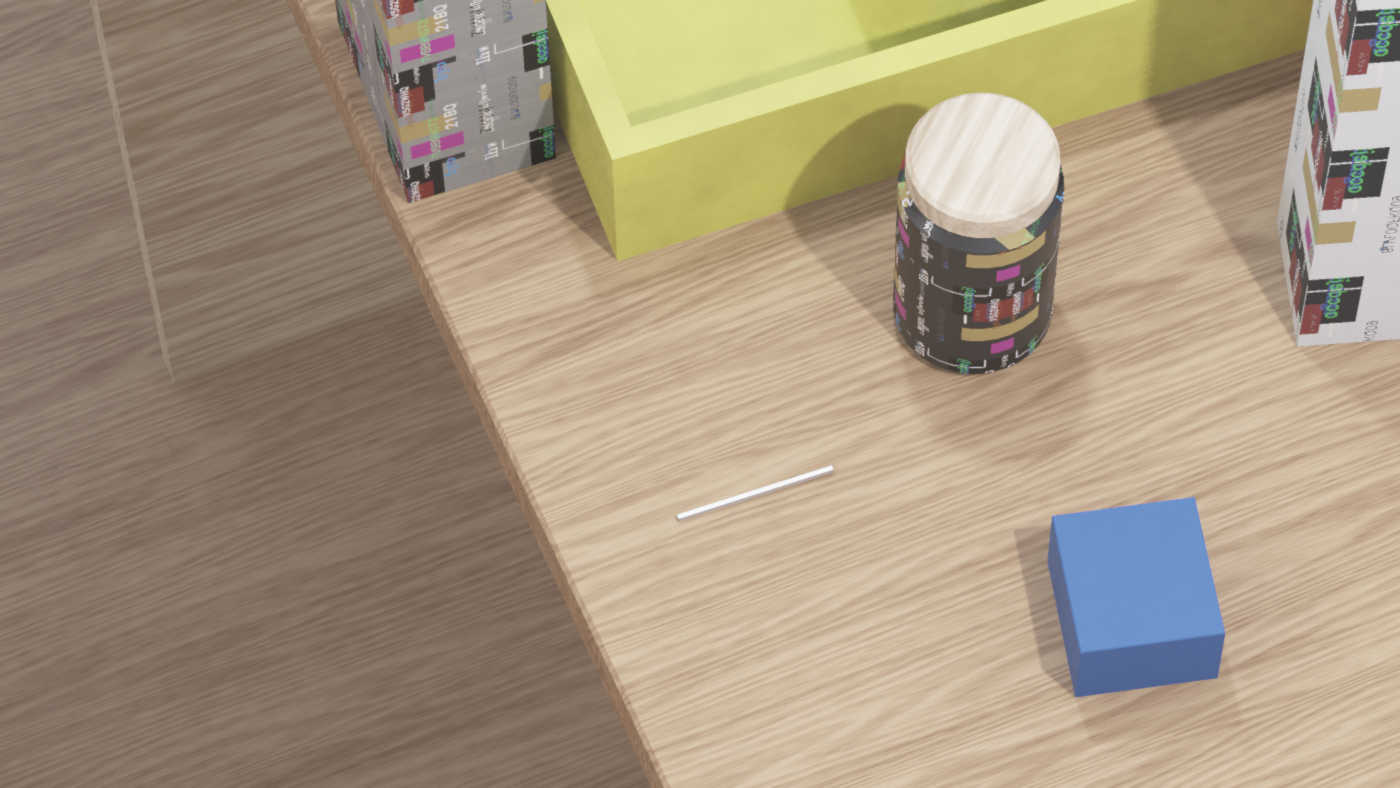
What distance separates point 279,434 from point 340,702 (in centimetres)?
18.9

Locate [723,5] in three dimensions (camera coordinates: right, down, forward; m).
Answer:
(0.010, -0.161, 2.059)

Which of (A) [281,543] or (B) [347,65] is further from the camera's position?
(A) [281,543]

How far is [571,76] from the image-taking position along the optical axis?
77.60 inches

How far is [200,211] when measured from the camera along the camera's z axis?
292.8cm

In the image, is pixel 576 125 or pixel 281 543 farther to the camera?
pixel 281 543

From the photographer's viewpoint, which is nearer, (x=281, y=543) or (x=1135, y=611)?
(x=1135, y=611)

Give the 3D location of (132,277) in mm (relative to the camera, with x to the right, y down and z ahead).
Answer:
(-355, -73, 3113)

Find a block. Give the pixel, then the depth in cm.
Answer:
(1135,597), 187.9 cm

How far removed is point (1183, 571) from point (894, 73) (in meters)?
0.232

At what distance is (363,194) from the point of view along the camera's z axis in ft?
9.792

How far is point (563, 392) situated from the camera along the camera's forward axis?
1970 millimetres

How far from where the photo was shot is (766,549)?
6.345 ft

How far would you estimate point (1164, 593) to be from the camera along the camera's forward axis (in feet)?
6.167

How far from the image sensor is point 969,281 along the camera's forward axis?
1.906 metres

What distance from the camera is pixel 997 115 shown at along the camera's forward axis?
1.895m

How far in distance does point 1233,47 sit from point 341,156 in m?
1.009

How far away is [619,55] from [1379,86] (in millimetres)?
364
